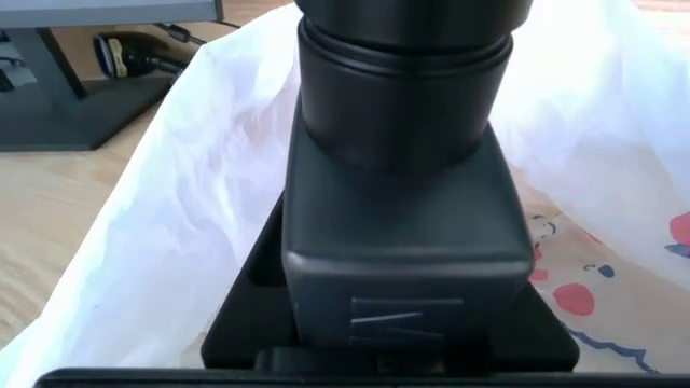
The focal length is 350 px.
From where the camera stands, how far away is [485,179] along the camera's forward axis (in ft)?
0.204

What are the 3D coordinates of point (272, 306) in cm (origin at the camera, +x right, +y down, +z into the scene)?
(-1.4, 2.3, 7.4)

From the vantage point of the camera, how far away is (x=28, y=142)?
35.8cm

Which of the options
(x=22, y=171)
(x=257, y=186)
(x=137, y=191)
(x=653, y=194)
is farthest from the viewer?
(x=22, y=171)

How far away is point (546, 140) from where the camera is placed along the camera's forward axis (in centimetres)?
17.9

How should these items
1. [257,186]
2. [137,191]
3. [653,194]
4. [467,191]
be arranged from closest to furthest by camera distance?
[467,191]
[137,191]
[653,194]
[257,186]

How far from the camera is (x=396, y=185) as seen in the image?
61mm

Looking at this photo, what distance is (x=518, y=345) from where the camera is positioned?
0.224 ft

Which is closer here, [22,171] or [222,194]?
[222,194]

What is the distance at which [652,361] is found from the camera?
0.144 metres

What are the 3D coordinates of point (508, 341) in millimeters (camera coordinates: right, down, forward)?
(33, 29, 69)

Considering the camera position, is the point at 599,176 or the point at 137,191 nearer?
the point at 137,191

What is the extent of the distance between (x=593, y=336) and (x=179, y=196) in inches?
7.49

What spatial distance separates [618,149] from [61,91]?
53.6 cm

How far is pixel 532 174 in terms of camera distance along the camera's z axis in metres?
0.189

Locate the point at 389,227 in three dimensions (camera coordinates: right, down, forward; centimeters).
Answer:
(0.8, 0.5, 5.6)

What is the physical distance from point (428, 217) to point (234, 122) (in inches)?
5.89

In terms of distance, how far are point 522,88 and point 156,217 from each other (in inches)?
7.02

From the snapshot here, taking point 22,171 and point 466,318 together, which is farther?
point 22,171

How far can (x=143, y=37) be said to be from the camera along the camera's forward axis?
49.9 centimetres

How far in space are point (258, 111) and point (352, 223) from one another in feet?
0.522

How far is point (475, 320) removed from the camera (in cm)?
6.4

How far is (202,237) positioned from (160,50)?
1.519 feet
